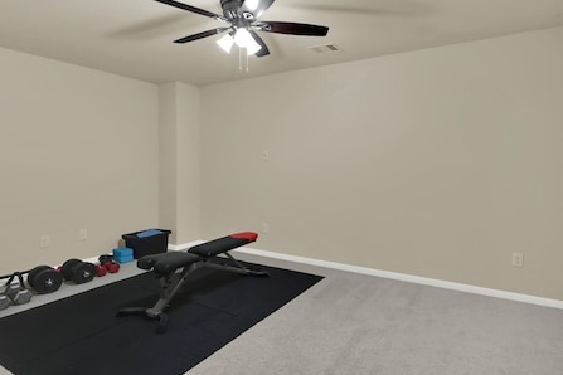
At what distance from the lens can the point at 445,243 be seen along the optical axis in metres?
3.53

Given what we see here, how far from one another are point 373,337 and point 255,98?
3.27 metres

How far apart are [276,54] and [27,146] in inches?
111

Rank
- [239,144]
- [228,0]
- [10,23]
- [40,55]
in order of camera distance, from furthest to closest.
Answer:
[239,144], [40,55], [10,23], [228,0]

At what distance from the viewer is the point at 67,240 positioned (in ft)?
13.9

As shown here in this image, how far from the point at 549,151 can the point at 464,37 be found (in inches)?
49.0

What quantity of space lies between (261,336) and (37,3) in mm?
2852

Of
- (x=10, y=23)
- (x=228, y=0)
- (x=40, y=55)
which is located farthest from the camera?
(x=40, y=55)

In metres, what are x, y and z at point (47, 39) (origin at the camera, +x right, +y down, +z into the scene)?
(-2.15, -1.37, 3.25)

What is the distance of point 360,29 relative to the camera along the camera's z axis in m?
2.95

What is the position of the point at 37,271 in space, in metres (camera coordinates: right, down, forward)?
(-2.27, 0.76, 3.45)

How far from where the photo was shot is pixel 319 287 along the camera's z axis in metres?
3.60

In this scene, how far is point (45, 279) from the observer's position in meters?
3.43

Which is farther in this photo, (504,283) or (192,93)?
(192,93)

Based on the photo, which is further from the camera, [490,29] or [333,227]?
[333,227]

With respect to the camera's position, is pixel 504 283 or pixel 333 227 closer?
pixel 504 283

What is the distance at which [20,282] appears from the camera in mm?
3377

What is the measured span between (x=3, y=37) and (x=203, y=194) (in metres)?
2.93

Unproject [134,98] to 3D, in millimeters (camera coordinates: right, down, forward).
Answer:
(-1985, -1217, 4806)

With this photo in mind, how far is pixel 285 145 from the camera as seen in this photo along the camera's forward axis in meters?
4.51

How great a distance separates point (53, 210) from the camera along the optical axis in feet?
13.4

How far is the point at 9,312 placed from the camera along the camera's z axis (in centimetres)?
307

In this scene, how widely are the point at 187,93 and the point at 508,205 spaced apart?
418cm
